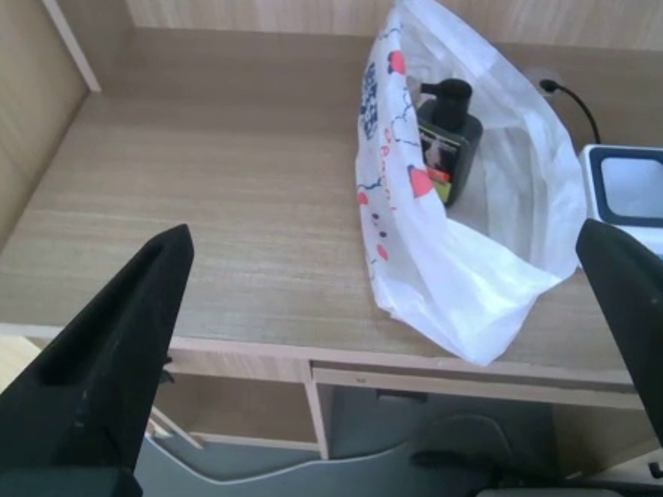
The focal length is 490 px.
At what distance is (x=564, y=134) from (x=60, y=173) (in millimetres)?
490

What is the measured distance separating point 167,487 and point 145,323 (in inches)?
38.37

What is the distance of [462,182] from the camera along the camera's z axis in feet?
1.523

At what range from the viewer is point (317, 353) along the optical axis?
1.334 feet

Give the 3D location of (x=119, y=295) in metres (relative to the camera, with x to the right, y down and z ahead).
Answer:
(-0.043, 0.010, 0.100)

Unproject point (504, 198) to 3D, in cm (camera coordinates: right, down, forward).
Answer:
(16.6, -4.7, 47.7)

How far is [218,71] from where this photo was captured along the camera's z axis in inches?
23.74

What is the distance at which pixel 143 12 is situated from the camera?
635 millimetres

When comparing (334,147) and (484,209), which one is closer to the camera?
(484,209)

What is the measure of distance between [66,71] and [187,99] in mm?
130

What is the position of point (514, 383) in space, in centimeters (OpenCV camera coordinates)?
(17.2, 12.8, 46.3)

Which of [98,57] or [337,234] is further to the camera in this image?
[98,57]

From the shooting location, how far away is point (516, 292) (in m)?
0.317

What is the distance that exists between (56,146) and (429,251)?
1.423 ft

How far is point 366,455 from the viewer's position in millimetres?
951

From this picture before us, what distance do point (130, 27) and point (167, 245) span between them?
0.635 metres

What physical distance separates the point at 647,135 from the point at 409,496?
724mm

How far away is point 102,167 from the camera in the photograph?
515 mm

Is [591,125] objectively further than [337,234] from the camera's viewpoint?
Yes

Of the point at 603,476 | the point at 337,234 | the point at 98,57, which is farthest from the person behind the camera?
the point at 603,476

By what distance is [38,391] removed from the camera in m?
0.078

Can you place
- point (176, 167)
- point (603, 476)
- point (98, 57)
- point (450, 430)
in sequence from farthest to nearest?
point (450, 430) → point (603, 476) → point (98, 57) → point (176, 167)

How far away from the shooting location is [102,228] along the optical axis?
470 mm
